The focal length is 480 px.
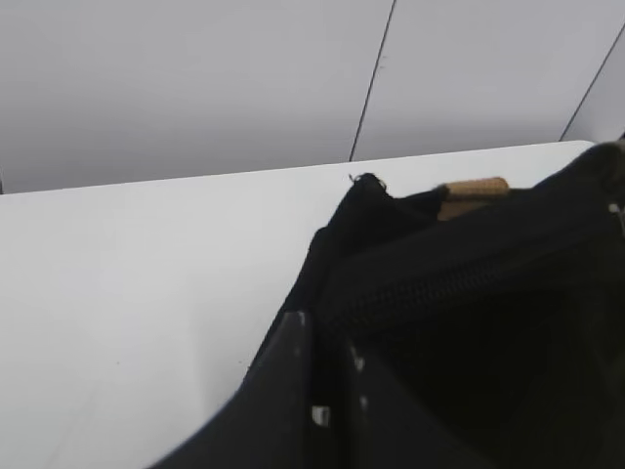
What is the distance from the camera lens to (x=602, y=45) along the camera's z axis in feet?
2.234

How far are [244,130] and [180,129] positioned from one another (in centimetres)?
7.3

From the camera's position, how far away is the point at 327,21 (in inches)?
20.10

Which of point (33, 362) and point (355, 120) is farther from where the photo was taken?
point (355, 120)

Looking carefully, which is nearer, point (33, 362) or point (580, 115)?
point (33, 362)

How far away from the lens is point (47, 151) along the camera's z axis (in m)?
0.481

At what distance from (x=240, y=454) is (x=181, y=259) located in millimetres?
344

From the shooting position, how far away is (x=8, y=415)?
276 millimetres

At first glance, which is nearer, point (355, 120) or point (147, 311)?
point (147, 311)

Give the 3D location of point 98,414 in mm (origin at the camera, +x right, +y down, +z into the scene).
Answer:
(-129, 115, 288)

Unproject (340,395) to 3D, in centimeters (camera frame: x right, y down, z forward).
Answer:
(0.4, 3.1, 8.6)

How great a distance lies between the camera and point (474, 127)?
69.3cm

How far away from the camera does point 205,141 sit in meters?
0.546

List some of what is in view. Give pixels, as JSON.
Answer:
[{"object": "zipper", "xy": [430, 285]}]

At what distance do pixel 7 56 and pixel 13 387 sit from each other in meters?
0.283

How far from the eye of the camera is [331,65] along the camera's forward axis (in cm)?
54.6

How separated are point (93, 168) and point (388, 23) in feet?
1.177

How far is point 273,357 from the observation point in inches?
3.72
